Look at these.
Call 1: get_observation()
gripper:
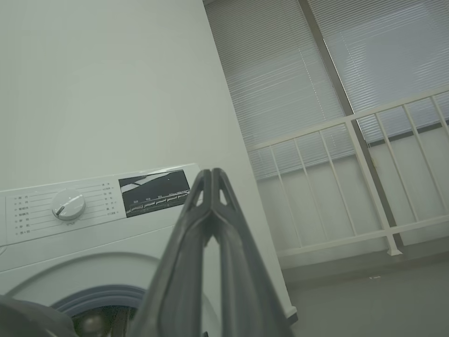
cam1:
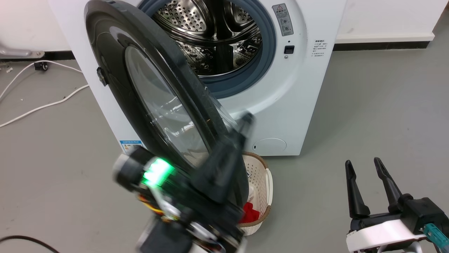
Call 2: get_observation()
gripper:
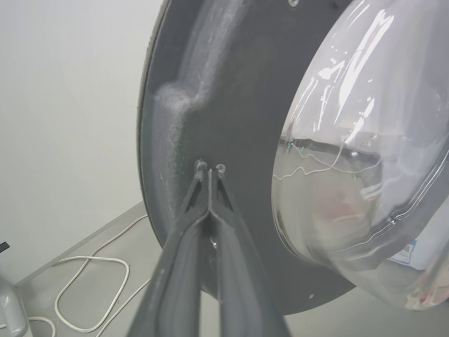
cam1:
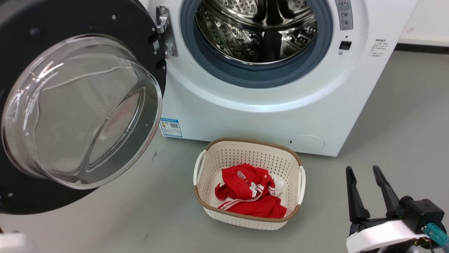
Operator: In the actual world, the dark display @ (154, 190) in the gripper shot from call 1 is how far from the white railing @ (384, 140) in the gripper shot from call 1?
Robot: ~1.58 m
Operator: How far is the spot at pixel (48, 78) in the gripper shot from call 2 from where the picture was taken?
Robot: ~0.66 m
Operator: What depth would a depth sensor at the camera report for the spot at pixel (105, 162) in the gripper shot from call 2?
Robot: ~0.88 m
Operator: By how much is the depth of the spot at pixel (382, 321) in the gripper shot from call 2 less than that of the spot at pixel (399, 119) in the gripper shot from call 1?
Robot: 0.94 m
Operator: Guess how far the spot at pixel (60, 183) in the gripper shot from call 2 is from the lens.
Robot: ~0.79 m
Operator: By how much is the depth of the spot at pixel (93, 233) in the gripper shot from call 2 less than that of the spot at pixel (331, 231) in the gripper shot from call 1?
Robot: 0.72 m
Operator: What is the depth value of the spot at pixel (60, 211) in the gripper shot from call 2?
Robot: ~0.82 m
